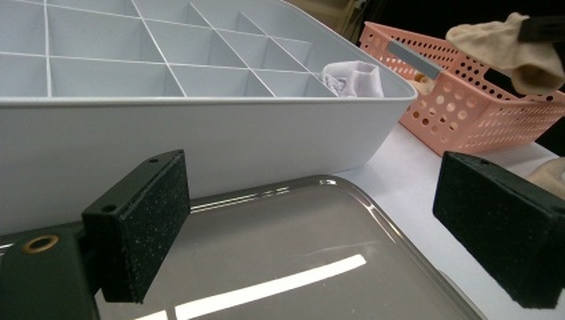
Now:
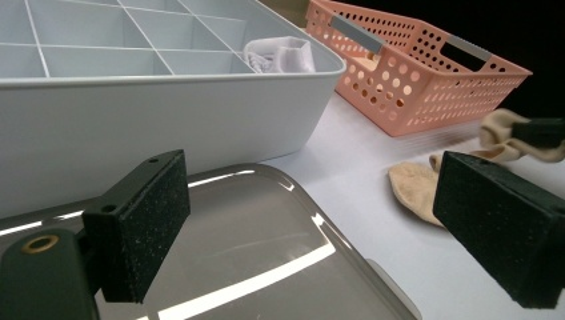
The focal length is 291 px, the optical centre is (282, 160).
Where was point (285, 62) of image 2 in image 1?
[357, 85]
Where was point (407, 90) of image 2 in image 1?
[461, 114]
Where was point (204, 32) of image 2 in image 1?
[279, 53]
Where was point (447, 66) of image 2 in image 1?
[491, 91]
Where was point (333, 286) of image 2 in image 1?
[410, 291]
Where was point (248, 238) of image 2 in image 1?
[332, 242]
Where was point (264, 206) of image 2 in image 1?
[341, 214]
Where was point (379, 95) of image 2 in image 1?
[431, 117]
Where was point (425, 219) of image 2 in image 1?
hidden
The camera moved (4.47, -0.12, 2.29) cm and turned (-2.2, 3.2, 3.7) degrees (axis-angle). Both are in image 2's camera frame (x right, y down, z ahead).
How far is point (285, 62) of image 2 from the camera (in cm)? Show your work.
In image 1: (357, 85)
Lens distortion: small
Corrected for the turn = (357, 85) rotated by (2.2, -3.2, -3.7) degrees = (335, 70)
Shift in x = 335 - 285 = 50 px
Pixels from centre = 335 - 282 = 53 px
Depth = (focal length * move right - pixels from centre * move ahead) / shift = (291 * 4.47 - 53 * 2.29) / 50 = (1300.77 - 121.37) / 50 = 1179.4 / 50 = 23.6 cm
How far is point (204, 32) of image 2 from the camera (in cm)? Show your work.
In image 1: (279, 53)
Lens distortion: small
Corrected for the turn = (279, 53) rotated by (2.2, -3.2, -3.7) degrees = (255, 41)
Shift in x = 255 - 204 = 51 px
Pixels from centre = 255 - 282 = -27 px
Depth = (focal length * move right - pixels from centre * move ahead) / shift = (291 * 4.47 - (-27) * 2.29) / 51 = (1300.77 - (-61.83)) / 51 = 1362.6 / 51 = 26.7 cm
